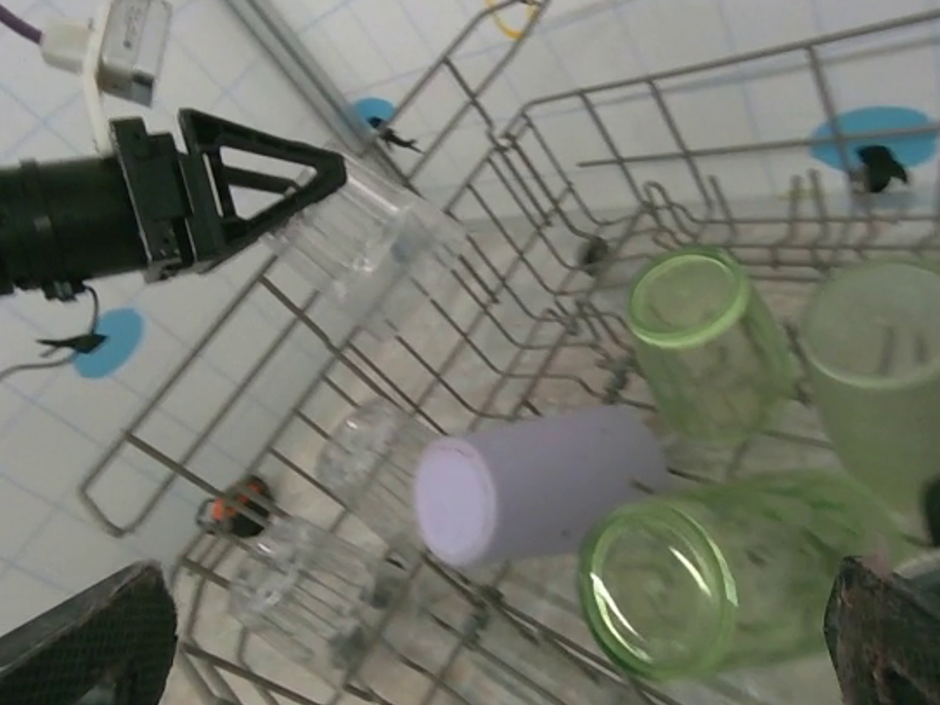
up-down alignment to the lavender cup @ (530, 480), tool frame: Down 11.9 cm
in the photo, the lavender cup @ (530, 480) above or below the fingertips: Above
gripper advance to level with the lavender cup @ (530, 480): 18.6 cm
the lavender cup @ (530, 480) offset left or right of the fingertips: Right 1.7 cm
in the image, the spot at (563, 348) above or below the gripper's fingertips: Above
